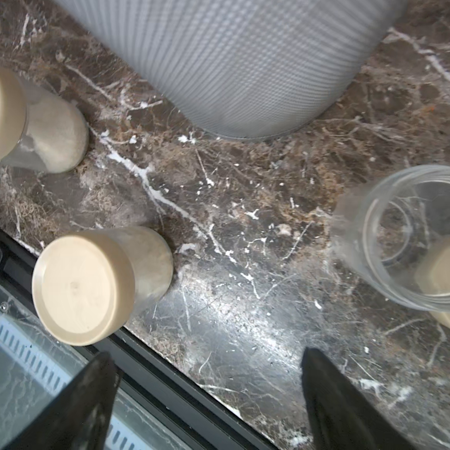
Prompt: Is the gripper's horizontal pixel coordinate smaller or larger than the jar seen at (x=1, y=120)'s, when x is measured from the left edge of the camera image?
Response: larger

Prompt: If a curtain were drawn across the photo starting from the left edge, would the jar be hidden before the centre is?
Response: yes

